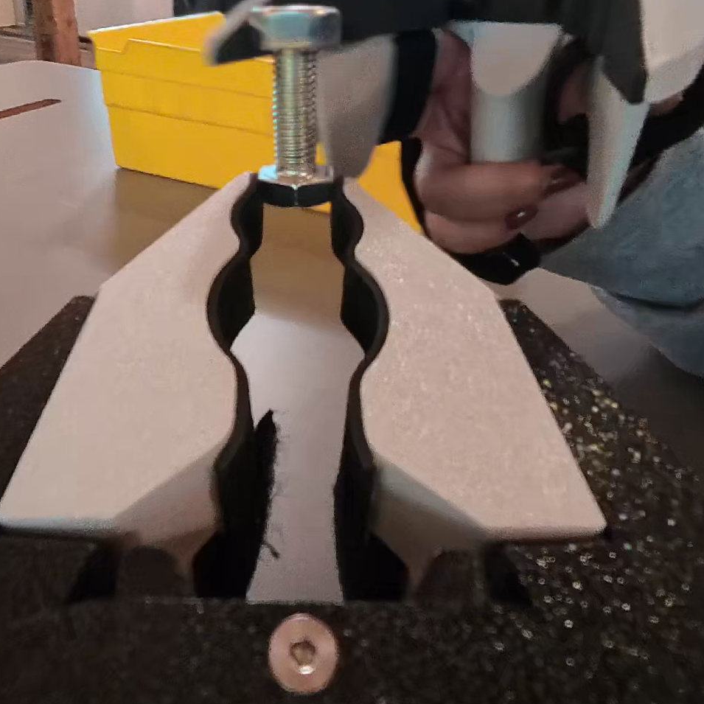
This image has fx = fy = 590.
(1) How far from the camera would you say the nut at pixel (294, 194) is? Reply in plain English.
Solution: Its depth is about 0.122 meters.
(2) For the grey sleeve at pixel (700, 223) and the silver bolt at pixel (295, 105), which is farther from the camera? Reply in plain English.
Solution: The grey sleeve is further away.
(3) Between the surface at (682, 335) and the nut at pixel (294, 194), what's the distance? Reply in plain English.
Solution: Estimated: 0.233 meters.
